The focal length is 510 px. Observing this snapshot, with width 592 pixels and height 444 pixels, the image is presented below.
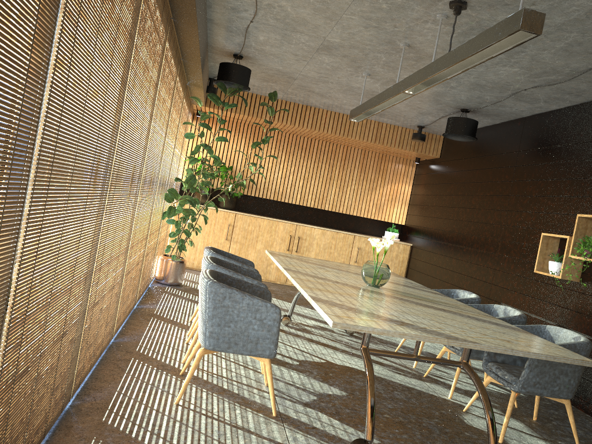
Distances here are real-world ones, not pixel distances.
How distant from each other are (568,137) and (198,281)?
6.04 meters

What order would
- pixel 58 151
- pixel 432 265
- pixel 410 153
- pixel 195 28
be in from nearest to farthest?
pixel 58 151
pixel 195 28
pixel 432 265
pixel 410 153

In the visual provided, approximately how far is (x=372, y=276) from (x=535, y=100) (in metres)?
3.53

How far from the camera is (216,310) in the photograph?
3.72m

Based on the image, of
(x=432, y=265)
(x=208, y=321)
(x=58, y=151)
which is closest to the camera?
(x=58, y=151)

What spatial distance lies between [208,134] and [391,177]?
402cm

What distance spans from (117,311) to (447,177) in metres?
6.84

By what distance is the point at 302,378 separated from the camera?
480 cm

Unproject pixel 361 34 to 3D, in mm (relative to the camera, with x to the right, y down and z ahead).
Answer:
(692, -1990, 5455)

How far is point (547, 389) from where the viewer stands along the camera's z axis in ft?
13.8

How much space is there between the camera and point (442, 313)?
421 cm

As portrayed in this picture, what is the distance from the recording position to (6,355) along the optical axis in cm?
199

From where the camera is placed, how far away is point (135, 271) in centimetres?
559

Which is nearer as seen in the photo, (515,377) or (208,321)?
(208,321)

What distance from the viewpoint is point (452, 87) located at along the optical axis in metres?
6.73

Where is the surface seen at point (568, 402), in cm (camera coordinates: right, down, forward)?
(230, 152, 433)

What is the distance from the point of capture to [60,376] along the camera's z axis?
117 inches

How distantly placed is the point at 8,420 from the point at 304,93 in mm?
7322

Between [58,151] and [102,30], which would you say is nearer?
[58,151]

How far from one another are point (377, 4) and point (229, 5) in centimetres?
161

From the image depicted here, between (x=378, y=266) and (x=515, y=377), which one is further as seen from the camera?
(x=378, y=266)

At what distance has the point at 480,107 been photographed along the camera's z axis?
24.4ft

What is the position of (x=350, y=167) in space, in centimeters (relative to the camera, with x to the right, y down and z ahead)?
(117, -117, 1100)
